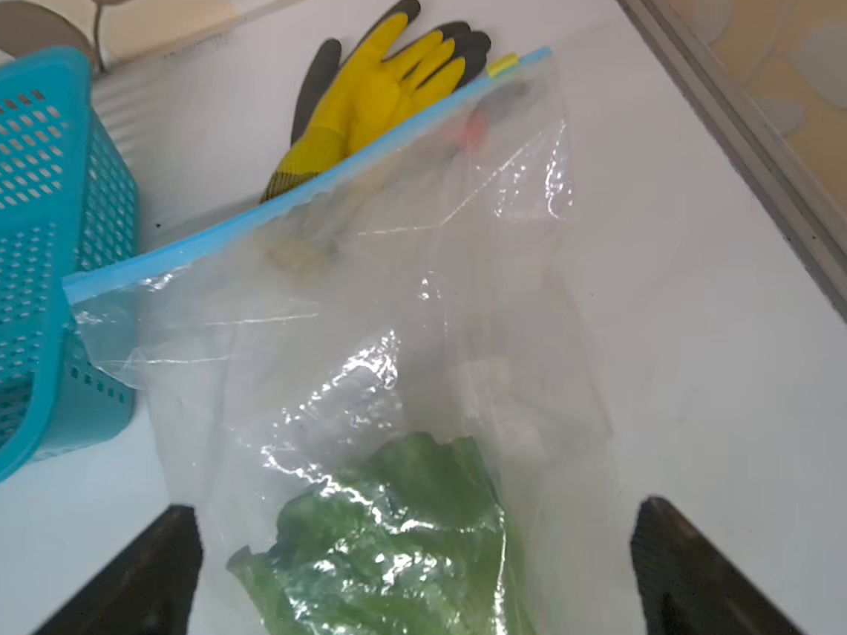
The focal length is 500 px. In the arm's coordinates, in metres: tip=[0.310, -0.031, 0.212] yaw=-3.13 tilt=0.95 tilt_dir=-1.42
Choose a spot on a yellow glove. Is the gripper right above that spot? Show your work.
Yellow glove: pixel (383, 90)
Going straight down, the gripper lands at: (473, 531)
Offset right in the image ≈ -0.055 m
Offset up in the image ≈ 0.281 m
Image right, in the arm's axes = (cos(yaw), sin(yaw)) = (cos(-3.13), sin(-3.13)) = (-1.000, -0.012)
Image up, in the arm's axes = (-sin(yaw), cos(yaw)) = (0.012, -1.000)
Move = offset right * image right + offset up * image up = -0.055 * (-1.000, -0.012) + 0.281 * (0.012, -1.000) = (0.058, -0.280) m
Target = tip + move = (0.310, -0.031) + (0.058, -0.280) = (0.368, -0.311) m
Distance to move = sqrt(0.058^2 + (-0.280)^2) = 0.286 m
Lined up (within 0.02 m)? 0.286 >= 0.02, so no
